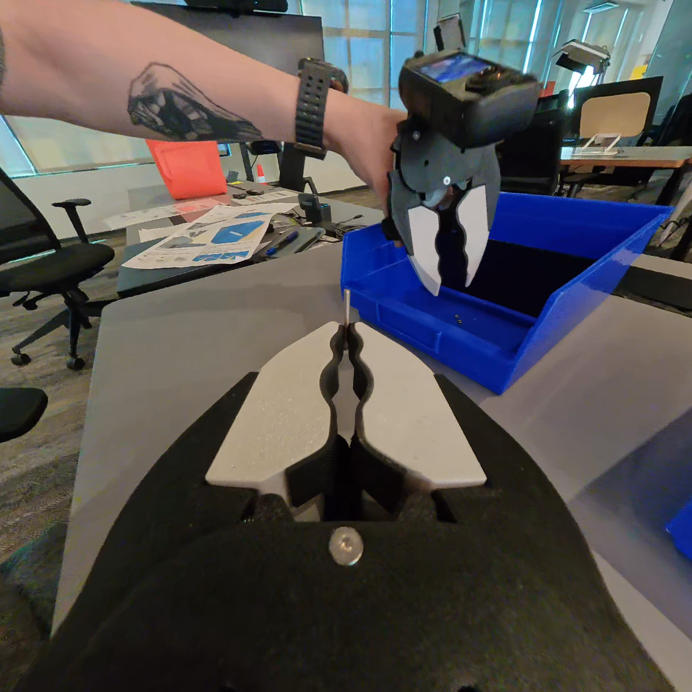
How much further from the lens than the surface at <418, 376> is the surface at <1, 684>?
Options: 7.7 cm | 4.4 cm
7.7 cm
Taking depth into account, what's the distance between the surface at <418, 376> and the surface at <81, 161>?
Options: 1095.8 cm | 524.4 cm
524.4 cm
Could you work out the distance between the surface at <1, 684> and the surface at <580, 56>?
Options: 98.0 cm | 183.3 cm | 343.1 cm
343.1 cm
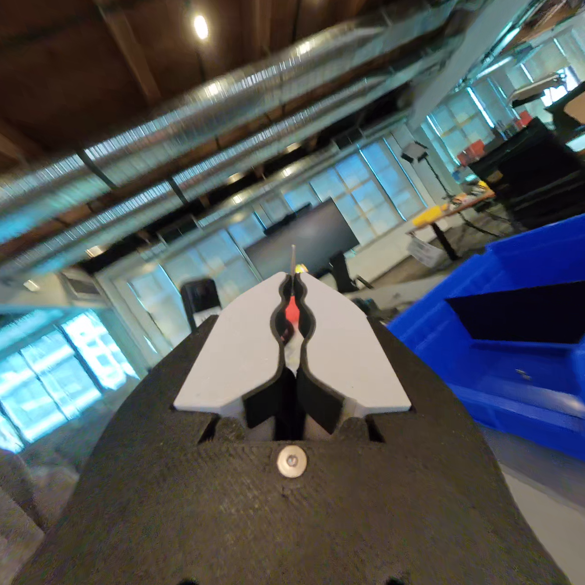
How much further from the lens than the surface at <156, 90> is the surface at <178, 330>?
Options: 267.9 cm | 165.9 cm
267.9 cm
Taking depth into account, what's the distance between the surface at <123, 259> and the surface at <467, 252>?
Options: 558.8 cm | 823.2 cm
558.8 cm
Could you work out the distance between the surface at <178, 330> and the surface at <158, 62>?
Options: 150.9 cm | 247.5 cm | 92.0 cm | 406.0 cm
406.0 cm
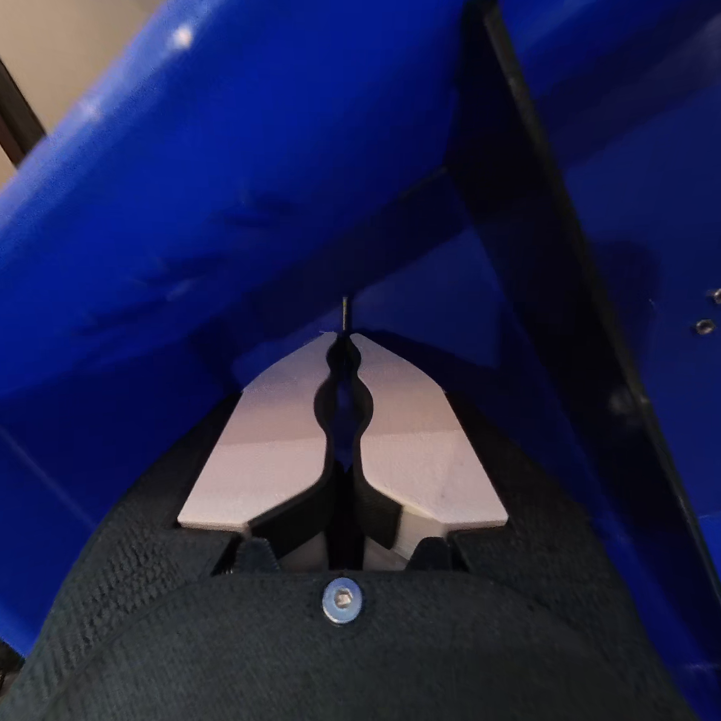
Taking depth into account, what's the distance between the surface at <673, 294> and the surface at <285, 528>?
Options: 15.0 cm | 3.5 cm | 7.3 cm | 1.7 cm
15.0 cm
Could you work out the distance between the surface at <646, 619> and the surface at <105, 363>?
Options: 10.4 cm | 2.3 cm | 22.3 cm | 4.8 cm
22.3 cm
